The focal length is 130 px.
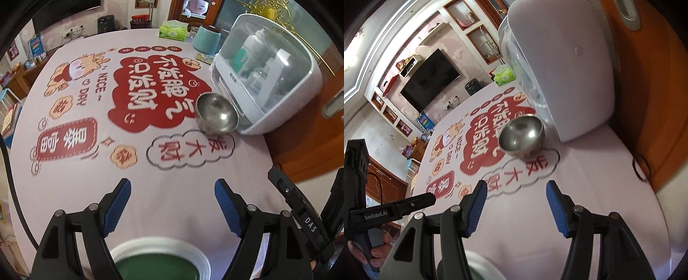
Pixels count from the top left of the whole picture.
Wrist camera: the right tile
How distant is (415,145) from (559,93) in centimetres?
276.4

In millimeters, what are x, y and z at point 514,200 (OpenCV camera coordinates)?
(-4, 107, 260)

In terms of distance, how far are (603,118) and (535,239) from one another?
269 millimetres

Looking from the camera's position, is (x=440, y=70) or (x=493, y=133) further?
(x=440, y=70)

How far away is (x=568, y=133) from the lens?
23.9cm

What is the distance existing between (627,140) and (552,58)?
22.1 cm

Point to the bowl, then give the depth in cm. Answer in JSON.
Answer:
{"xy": [522, 135], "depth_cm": 31.0}

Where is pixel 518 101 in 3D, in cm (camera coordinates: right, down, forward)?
(0.5, -17.7, 48.2)

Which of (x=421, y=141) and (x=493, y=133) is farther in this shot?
(x=421, y=141)

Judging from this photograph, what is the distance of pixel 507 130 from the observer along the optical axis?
320 mm

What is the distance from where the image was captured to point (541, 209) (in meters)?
0.222

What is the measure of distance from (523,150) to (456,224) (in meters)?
0.203

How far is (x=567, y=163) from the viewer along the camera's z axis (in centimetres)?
25.2

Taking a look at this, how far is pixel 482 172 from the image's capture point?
0.354 m

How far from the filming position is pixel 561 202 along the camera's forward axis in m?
0.086

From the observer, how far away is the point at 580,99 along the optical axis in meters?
0.183

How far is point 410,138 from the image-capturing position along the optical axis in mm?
2163

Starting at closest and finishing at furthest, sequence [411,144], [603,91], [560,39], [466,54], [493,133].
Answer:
[560,39] < [603,91] < [493,133] < [466,54] < [411,144]
